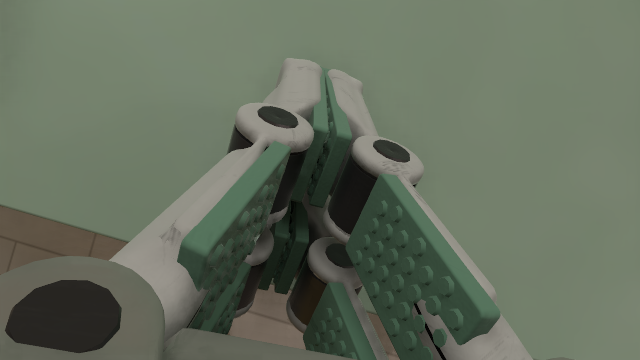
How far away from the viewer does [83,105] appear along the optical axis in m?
0.183

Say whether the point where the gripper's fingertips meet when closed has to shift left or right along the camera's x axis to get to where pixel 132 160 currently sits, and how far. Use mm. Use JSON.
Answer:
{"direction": "left", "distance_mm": 72}

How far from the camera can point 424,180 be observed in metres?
0.164

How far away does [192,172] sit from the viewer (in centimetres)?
17.5

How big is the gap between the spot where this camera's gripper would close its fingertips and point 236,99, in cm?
6.1

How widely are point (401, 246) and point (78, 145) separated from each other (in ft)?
0.529

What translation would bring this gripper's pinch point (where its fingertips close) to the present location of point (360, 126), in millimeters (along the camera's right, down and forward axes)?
(16, -7, -30)

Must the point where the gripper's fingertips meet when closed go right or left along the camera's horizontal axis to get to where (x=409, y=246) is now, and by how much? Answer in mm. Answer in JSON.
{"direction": "right", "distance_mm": 21}

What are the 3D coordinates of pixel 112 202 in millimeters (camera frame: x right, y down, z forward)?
(-86, 9, 178)

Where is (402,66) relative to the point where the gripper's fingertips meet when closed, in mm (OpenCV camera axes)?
(39, -39, 40)

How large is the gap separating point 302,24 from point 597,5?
0.112 m

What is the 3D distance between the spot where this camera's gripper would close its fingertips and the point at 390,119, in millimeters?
54

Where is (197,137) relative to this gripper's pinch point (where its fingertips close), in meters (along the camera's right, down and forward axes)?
(-0.044, -0.012, 0.047)

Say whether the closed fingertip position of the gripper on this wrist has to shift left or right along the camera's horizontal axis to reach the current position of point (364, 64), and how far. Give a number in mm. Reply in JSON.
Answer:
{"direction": "right", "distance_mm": 24}

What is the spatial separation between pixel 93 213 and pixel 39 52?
2.98 inches

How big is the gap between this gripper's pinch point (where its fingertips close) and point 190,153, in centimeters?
6.6

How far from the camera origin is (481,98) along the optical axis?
16.4 centimetres

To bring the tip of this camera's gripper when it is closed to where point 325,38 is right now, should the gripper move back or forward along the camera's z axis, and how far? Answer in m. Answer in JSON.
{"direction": "forward", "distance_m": 0.044}

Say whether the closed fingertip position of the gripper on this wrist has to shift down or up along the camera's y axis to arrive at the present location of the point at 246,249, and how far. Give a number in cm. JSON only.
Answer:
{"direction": "down", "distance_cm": 1.7}

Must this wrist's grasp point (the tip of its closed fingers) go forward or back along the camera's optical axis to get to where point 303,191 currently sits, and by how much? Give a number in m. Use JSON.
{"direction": "back", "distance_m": 0.030}
